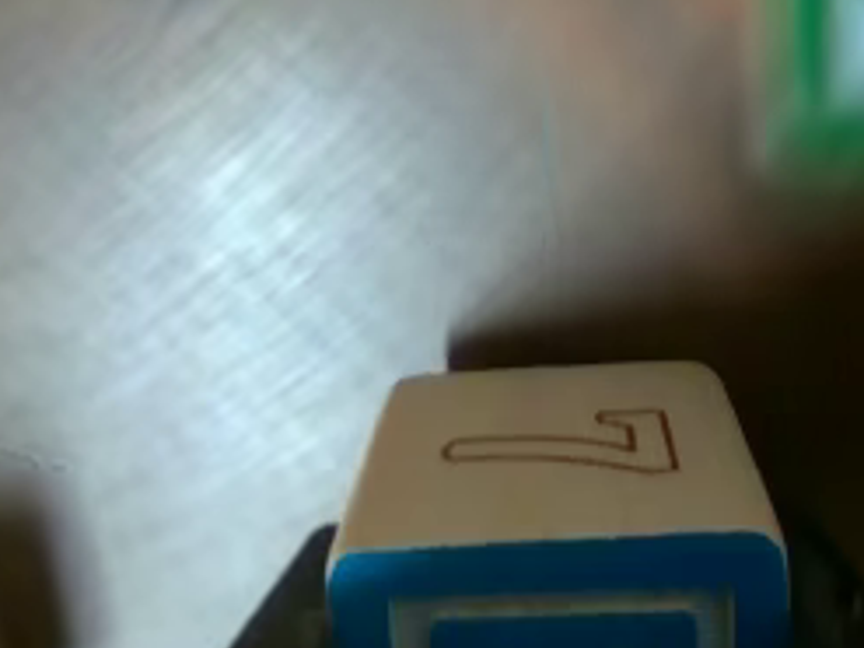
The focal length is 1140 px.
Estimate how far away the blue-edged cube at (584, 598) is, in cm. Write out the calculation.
Actual span ≈ 2.9 cm
Edges: (330, 598), (785, 598)
Span in the image = 785 - 330 = 455 px
Depth = focal length · actual span / span in the image = 1140 · 2.9 / 455 = 7.3 cm
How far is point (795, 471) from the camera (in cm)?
10.3
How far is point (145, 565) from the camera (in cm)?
12.2
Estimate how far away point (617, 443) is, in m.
0.086
